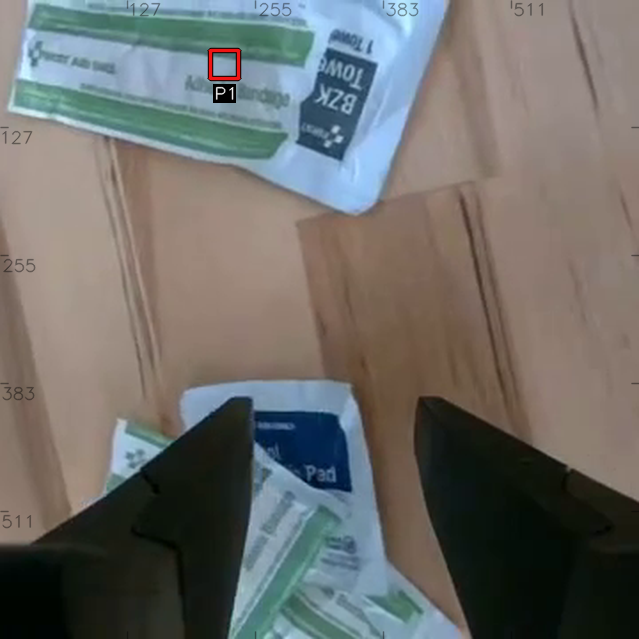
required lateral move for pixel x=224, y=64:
Left
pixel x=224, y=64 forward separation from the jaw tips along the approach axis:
0.041 m
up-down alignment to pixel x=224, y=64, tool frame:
0.064 m up
